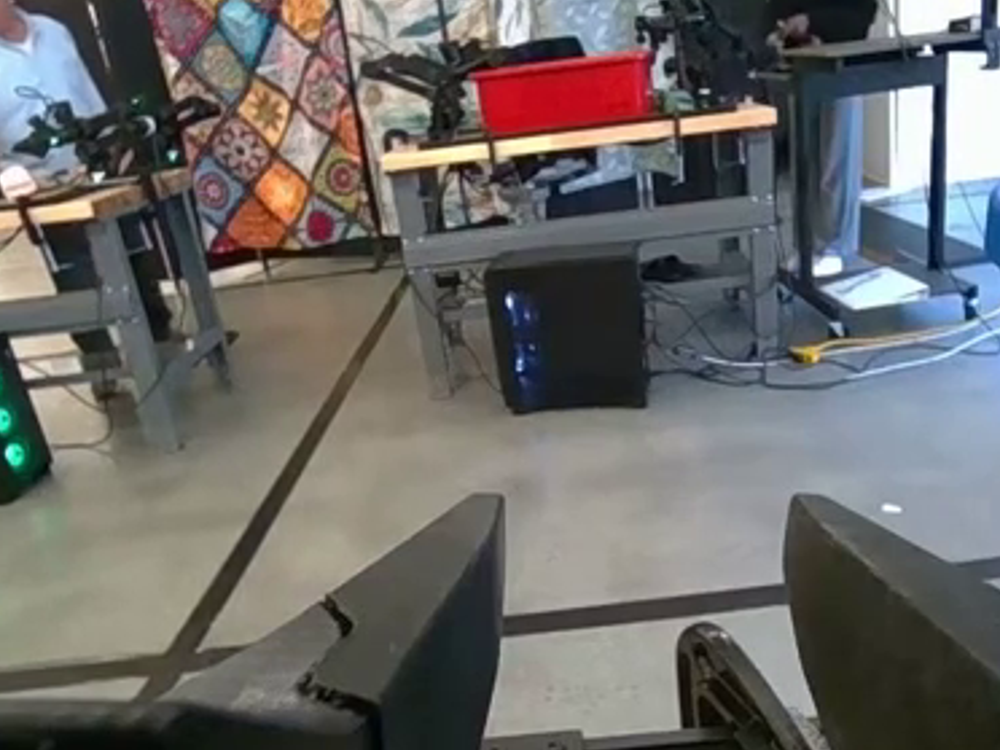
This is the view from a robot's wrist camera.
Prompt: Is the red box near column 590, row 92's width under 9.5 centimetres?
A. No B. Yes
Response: A. No

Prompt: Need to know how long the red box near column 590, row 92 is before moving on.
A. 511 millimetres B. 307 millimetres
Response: A. 511 millimetres

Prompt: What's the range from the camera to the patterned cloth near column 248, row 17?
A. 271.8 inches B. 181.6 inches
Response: B. 181.6 inches

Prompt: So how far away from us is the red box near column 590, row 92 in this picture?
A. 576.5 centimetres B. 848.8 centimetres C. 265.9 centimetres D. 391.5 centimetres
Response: C. 265.9 centimetres

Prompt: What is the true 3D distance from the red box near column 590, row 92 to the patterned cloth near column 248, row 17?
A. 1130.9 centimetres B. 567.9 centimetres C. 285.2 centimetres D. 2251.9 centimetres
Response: C. 285.2 centimetres

